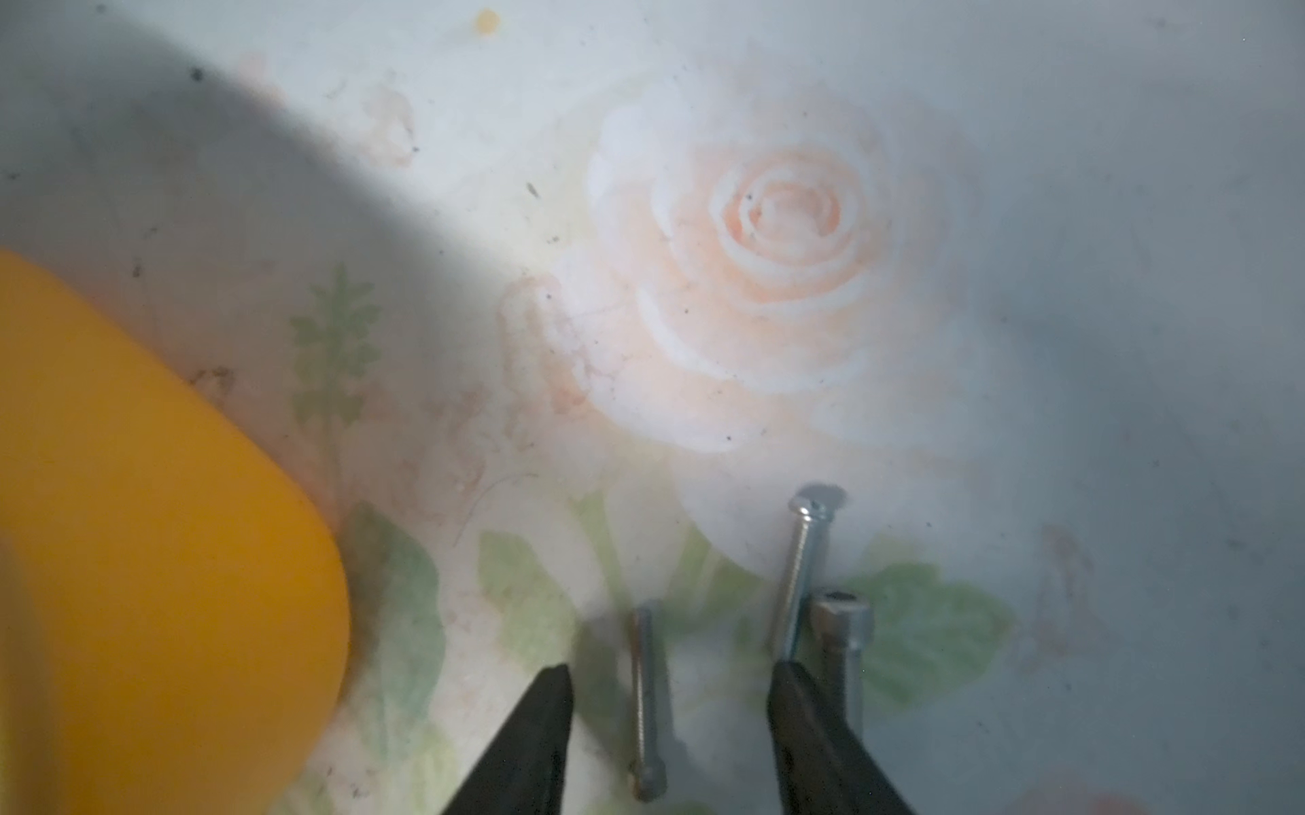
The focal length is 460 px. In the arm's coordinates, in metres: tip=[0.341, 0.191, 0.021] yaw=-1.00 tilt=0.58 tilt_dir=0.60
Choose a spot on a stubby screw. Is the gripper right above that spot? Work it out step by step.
Stubby screw: at (646, 768)
Going straight down, the gripper lands at: (662, 667)
Gap right in the image ≈ -0.004 m
Gap up in the image ≈ -0.019 m
Image right, in the arm's axes = (cos(yaw), sin(yaw)) = (cos(-1.00), sin(-1.00)) = (0.540, -0.841)
Image up, in the arm's axes = (-sin(yaw), cos(yaw)) = (0.841, 0.540)
Move = gap right · image right + gap up · image up = -0.004 · (0.540, -0.841) + (-0.019) · (0.841, 0.540) = (-0.018, -0.007) m
New position = tip + move = (0.341, 0.191) + (-0.018, -0.007) = (0.323, 0.184) m
Length of the move = √((-0.018)² + (-0.007)²) = 0.019 m
Lined up (within 0.02 m)? 0.019 < 0.02, so yes
